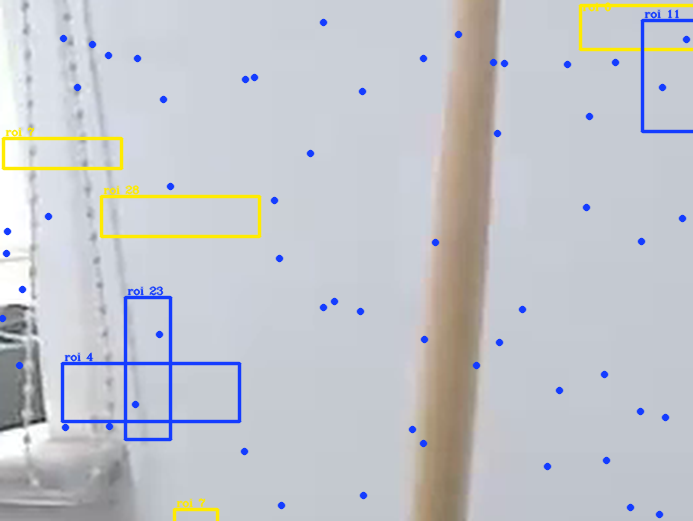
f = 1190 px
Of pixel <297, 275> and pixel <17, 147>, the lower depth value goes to pixel <297, 275>.
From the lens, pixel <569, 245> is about 47.0 centimeters away.
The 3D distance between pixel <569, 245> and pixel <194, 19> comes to 22.3 centimeters.
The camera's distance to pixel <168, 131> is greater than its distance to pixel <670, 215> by 16.3 centimeters.
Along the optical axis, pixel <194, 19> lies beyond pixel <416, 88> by 7.8 centimeters.
